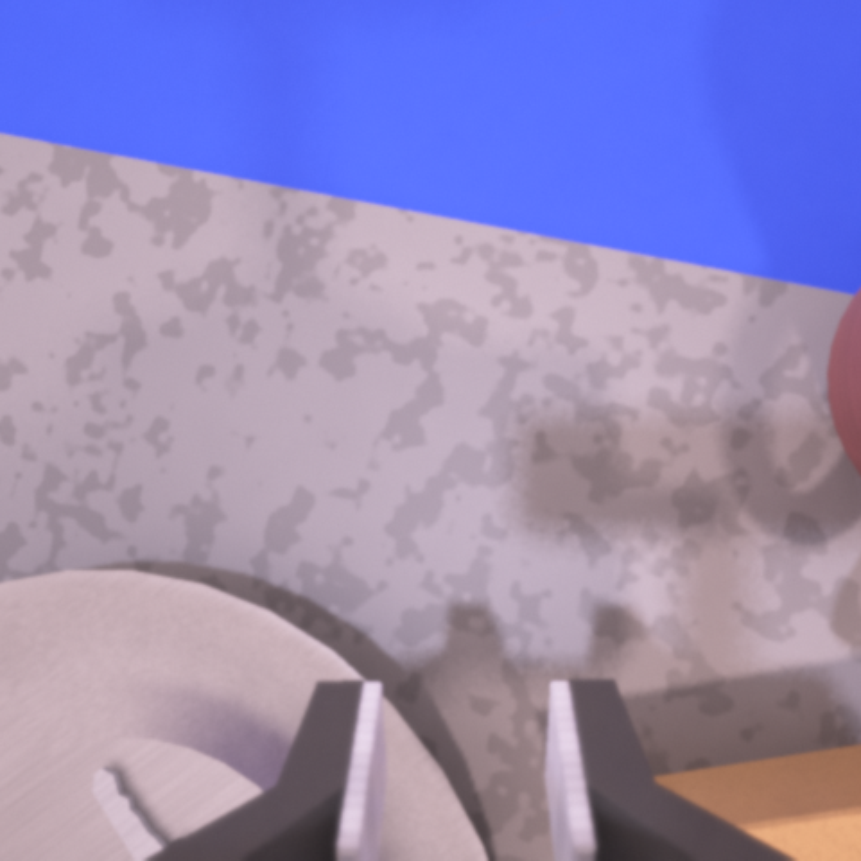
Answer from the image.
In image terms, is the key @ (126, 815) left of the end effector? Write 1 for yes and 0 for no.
1
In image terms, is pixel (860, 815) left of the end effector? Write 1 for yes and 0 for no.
0
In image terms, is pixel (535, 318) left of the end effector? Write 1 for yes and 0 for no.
0
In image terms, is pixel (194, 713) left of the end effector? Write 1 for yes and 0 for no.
1
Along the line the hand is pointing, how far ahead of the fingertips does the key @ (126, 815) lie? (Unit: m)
0.042 meters.
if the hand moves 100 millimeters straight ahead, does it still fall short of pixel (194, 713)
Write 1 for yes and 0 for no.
0
